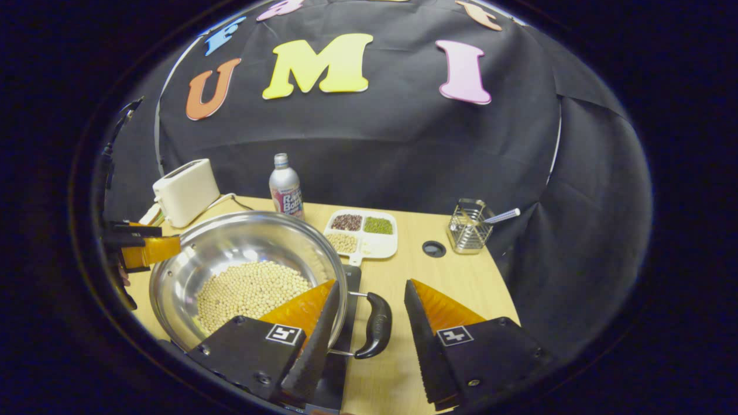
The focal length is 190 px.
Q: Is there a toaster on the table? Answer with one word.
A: Yes
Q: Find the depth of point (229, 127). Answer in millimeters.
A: Maybe 505 millimetres.
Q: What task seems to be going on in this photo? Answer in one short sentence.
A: A gripper seems to be handling a metal pan of beans, perhaps to cook or scoop them.
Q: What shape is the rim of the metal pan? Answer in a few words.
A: Round, like a circle
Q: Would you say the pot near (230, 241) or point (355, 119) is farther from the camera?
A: That's point (355, 119).
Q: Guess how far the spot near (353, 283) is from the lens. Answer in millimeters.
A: Its depth is about 256 millimetres.
